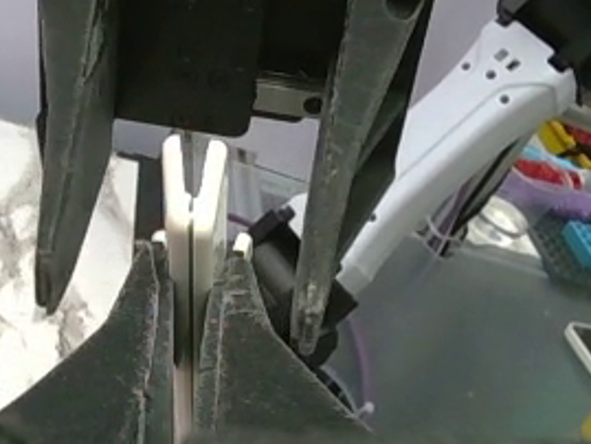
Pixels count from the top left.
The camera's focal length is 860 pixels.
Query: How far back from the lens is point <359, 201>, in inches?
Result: 9.0 in
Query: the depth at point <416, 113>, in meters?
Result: 0.566 m
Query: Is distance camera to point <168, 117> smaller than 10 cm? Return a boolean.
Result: false
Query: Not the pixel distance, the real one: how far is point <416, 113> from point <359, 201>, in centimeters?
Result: 34.9 cm
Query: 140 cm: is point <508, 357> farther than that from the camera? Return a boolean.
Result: false
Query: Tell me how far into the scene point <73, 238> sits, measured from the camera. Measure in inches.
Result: 7.7 in
